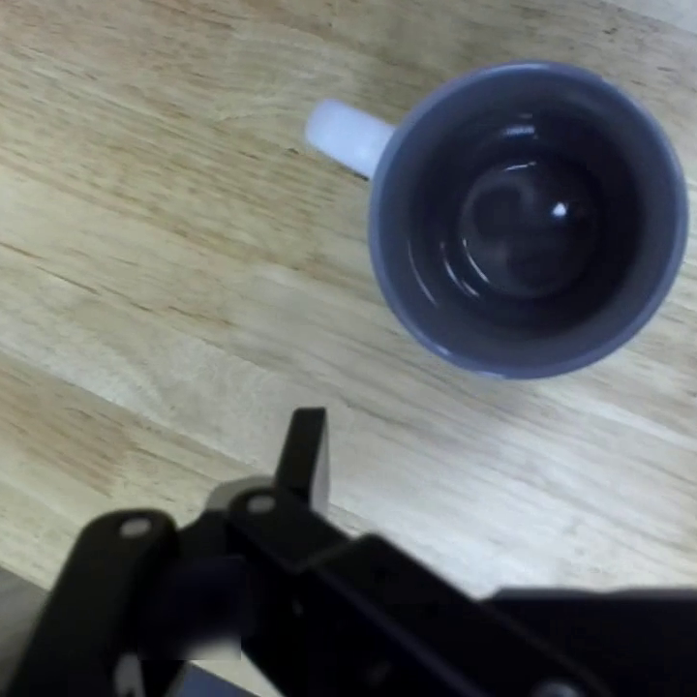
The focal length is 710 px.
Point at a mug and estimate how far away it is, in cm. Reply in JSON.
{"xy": [525, 170], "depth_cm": 28.6}
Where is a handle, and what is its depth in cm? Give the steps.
Position in the image: (348, 134)
Opposite edges: (334, 159), (358, 110)
Size in the image = sqrt((358 - 334)**2 + (159 - 110)**2) = 55 px
True size ~ 1.7 cm
Distance from the camera = focal length * true size / size in the image = 710 * 1.7 / 55 = 21.9 cm
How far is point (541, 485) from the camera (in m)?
0.333
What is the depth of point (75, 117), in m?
0.348
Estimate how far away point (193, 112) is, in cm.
33.5
